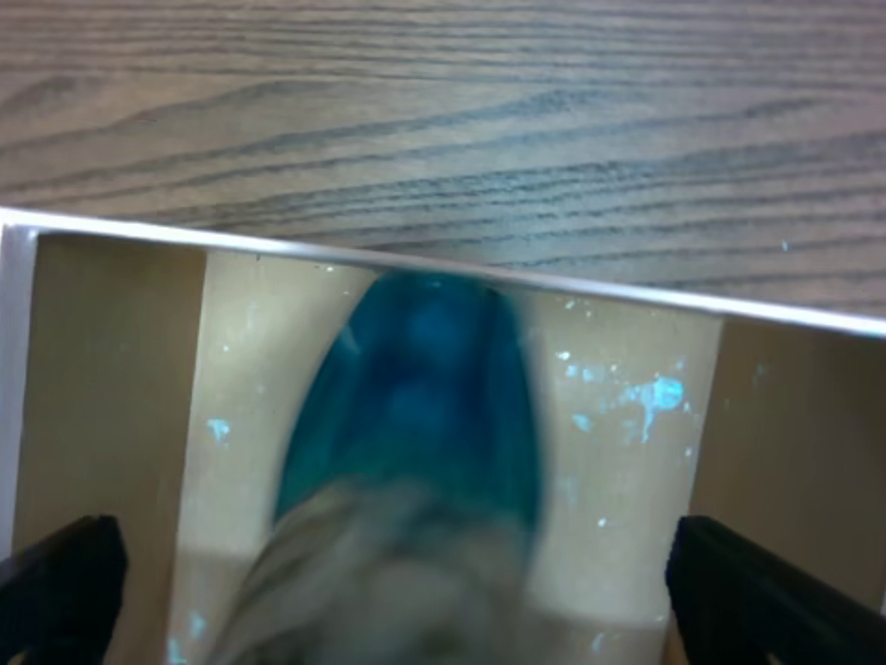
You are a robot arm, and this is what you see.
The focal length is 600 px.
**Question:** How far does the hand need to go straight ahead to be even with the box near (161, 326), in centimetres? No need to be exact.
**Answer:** 10 cm.

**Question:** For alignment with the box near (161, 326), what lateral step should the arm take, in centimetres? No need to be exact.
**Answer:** 7 cm to the left.

